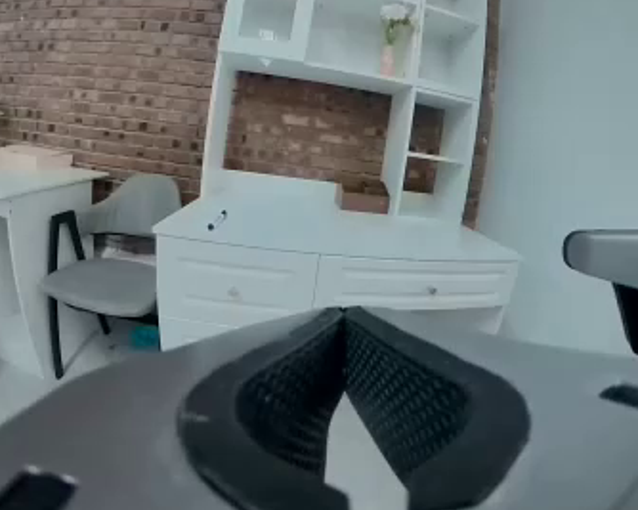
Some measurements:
- Quick one: depth of the desk at (331,251)? Measure in m. Return JSON.
- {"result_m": 0.688}
- Which of the spot at (480,283) and the spot at (85,134) is the camera farther from? Return JSON.
- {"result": "spot at (85,134)"}
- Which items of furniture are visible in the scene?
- White desks, shelving and a grey chair
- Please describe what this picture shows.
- The picture shows a room with a brick-patterned wall, a white desk with drawers and a shelving unit, and a grey chair, viewed from behind a dark gripper.
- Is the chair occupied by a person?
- No, the chair is empty.
